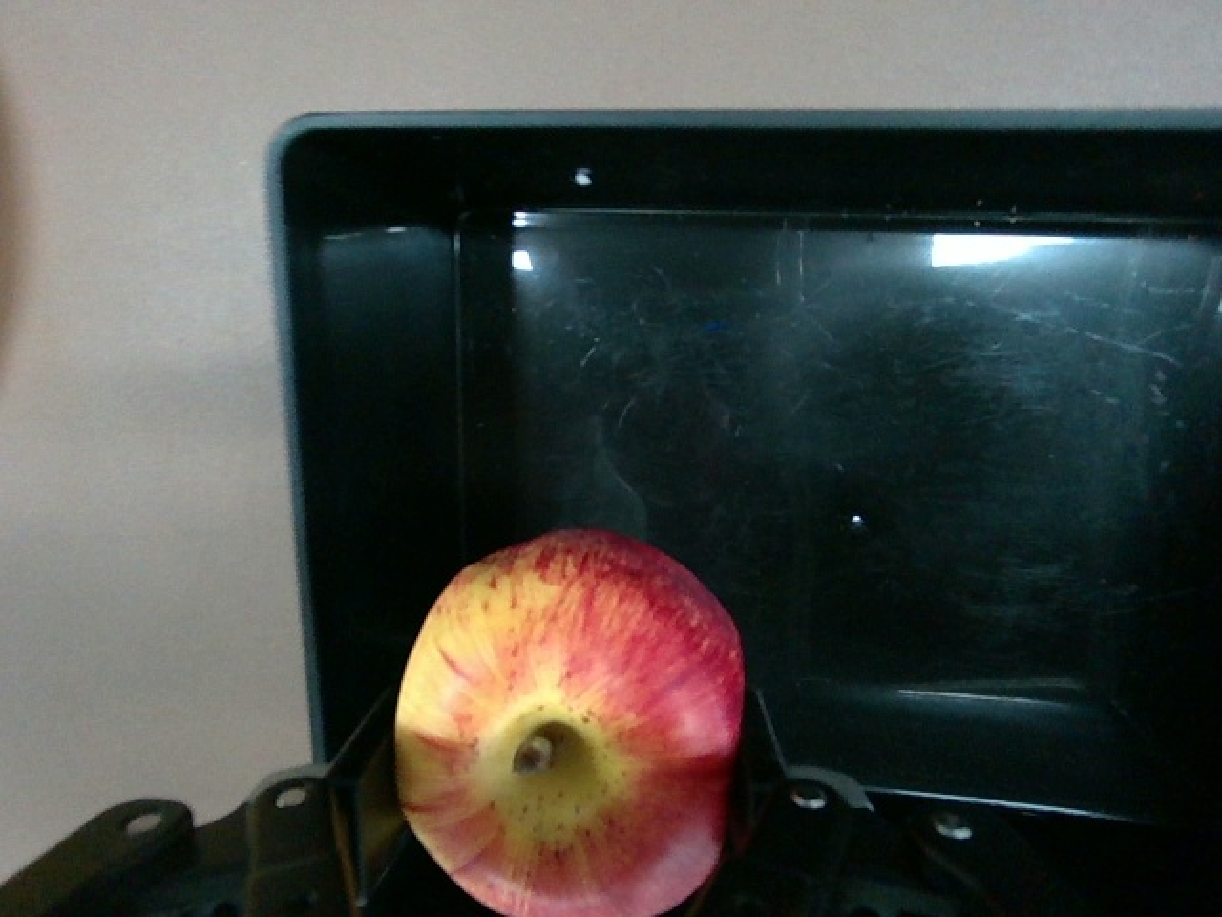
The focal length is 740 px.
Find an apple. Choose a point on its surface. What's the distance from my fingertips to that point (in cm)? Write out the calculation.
Where the fingertips would meet: at (570, 746), depth ≈ 16.4 cm
Apple: at (573, 725), depth ≈ 12.7 cm
Ahead = object depth − fingertip depth = 12.7 − 16.4 = -3.7 cm
Right of the fingertips ≈ 0.3 cm
Down from the fingertips ≈ -1.8 cm
Total distance = √(ahead² + right² + down²) = √((-3.7)² + 0.3² + (-1.8)²) = 4.1 cm
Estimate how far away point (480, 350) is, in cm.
27.9
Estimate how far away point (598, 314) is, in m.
0.269
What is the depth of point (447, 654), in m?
0.130
